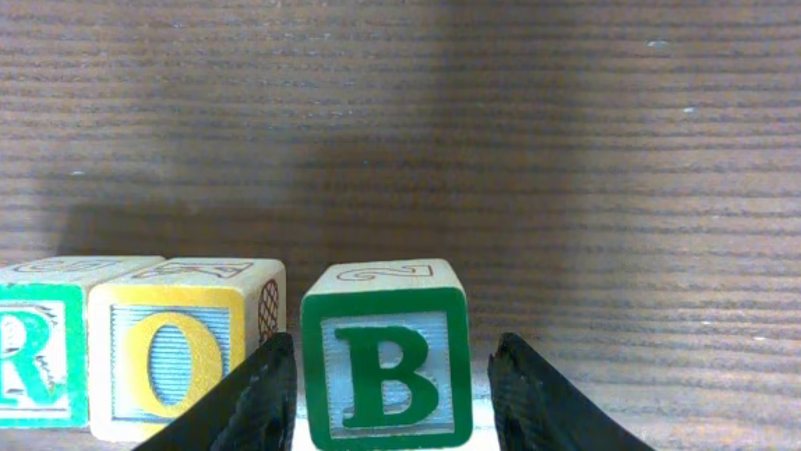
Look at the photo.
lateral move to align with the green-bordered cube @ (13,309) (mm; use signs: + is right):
-68
